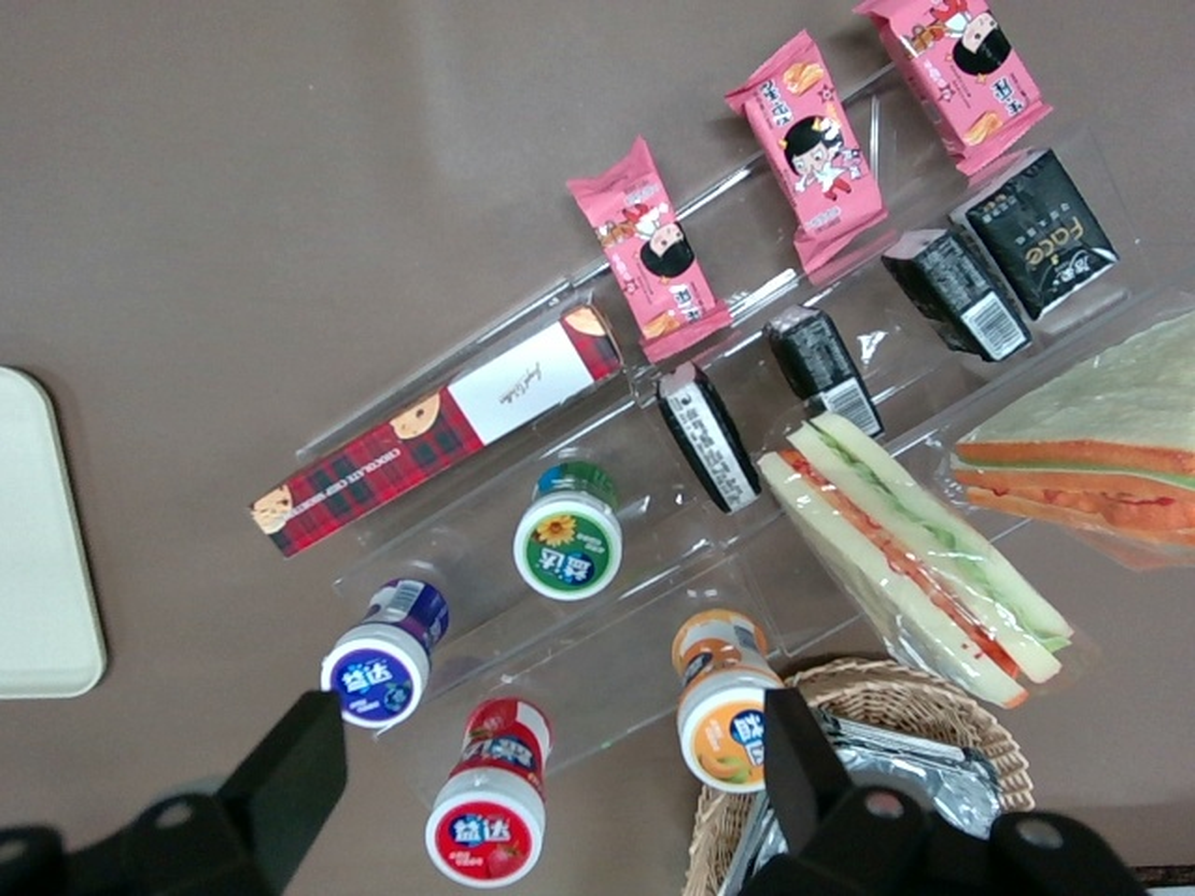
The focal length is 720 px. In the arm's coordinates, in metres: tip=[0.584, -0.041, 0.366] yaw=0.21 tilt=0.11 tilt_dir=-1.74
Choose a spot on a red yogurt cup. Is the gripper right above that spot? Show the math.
Red yogurt cup: pixel (492, 820)
Where the gripper would land: (614, 410)
Gap right in the image ≈ -0.052 m
Gap up in the image ≈ -0.154 m
Image right, in the arm's axes = (cos(yaw), sin(yaw)) = (cos(0.21), sin(0.21)) = (0.978, 0.208)
Image up, in the arm's axes = (-sin(yaw), cos(yaw)) = (-0.208, 0.978)
Move = gap right · image right + gap up · image up = -0.052 · (0.978, 0.208) + (-0.154) · (-0.208, 0.978) = (-0.019, -0.161) m
Goal = tip + move = (0.584, -0.041) + (-0.019, -0.161) = (0.565, -0.202) m
Distance to move = √((-0.019)² + (-0.161)²) = 0.162 m
Lined up (within 0.02 m)? 0.162 ≥ 0.02, so no
